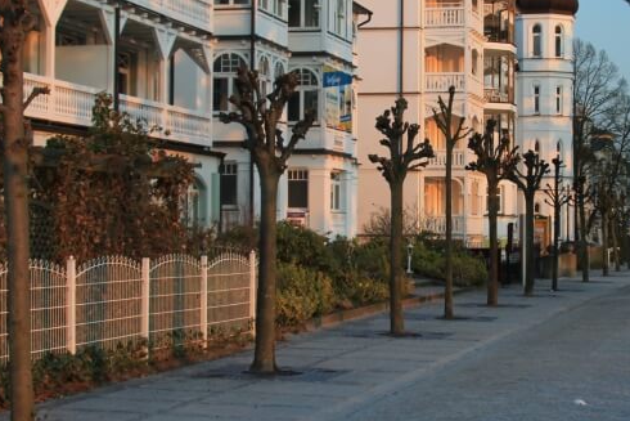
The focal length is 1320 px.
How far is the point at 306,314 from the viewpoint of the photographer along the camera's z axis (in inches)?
1010

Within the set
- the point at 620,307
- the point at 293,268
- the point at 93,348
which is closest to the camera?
the point at 93,348

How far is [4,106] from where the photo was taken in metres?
12.2

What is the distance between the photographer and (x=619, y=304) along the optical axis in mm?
36685

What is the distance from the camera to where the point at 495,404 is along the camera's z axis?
50.0 ft

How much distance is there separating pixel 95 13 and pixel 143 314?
1466 centimetres

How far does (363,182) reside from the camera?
62.0 meters

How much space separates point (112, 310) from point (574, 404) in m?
6.20

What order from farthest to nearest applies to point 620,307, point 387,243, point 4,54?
point 387,243
point 620,307
point 4,54

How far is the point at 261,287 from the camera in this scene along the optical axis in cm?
1828

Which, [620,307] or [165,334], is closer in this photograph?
[165,334]

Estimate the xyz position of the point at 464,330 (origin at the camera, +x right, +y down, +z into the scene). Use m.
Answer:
(3.05, 2.44, 26.91)

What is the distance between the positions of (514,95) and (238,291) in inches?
2160

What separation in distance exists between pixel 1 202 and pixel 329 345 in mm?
7892

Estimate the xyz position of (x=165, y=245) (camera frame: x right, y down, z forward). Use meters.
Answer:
(-2.27, 0.53, 20.55)

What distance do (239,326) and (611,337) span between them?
756 centimetres

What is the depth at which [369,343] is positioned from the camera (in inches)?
921

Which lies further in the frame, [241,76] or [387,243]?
[387,243]

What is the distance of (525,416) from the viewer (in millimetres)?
14239

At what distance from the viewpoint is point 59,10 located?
29.2m

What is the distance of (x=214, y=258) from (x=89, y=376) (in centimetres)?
606

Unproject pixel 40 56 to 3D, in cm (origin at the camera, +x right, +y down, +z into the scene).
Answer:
(-612, -346, 3036)

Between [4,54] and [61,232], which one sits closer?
[4,54]
